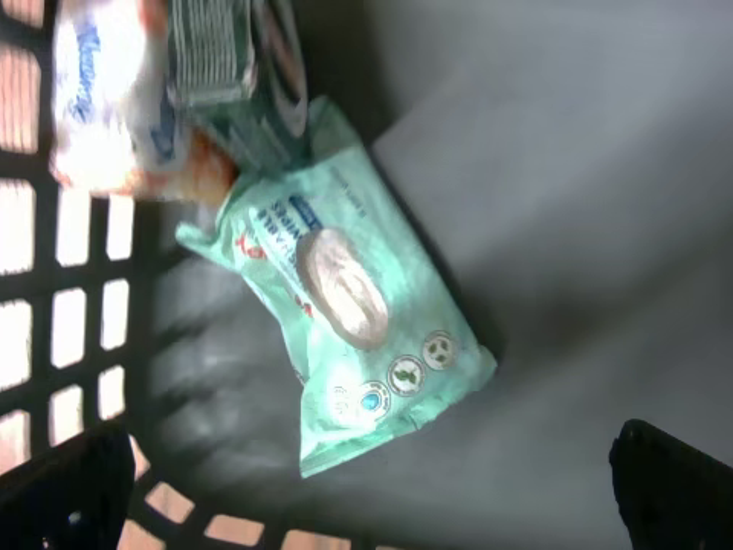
What's the depth of the spot at (587, 92) in this frame, in millimetres? Format: JSON
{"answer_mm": 186}
In this image, which is closer: the spot at (648, 161) or the spot at (257, 518)? Format: JSON
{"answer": "spot at (648, 161)"}
What's the camera's distance to the spot at (431, 63), in millimetres? Format: JSON
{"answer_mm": 191}
Depth check: which is nearer the camera, the spot at (161, 372) or the spot at (686, 87)? Format: JSON
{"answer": "spot at (686, 87)"}
Between the spot at (587, 92) and the spot at (257, 518), what's the distance, in millimetres? Format: JSON
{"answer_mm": 225}
Let me know the depth of the spot at (628, 262). Report lengths in millimetres. Format: JSON
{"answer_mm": 192}
